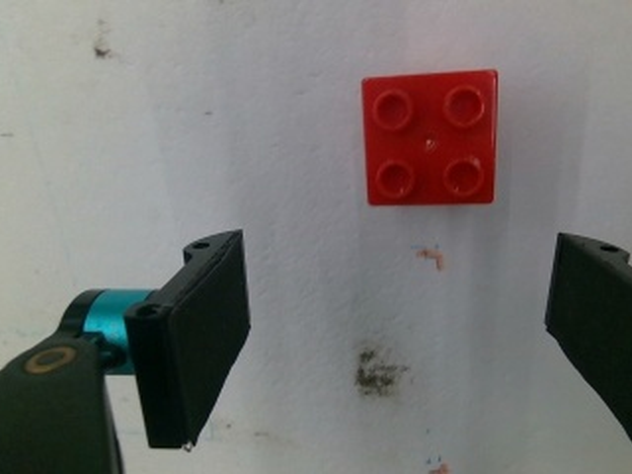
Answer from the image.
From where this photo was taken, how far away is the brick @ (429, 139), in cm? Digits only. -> 9.9
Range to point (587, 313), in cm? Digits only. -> 8.5
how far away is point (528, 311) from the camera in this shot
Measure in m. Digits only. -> 0.146
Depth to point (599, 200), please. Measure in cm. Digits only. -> 12.9
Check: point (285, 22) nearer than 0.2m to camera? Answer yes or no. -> Yes.
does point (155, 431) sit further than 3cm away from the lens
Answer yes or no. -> Yes.
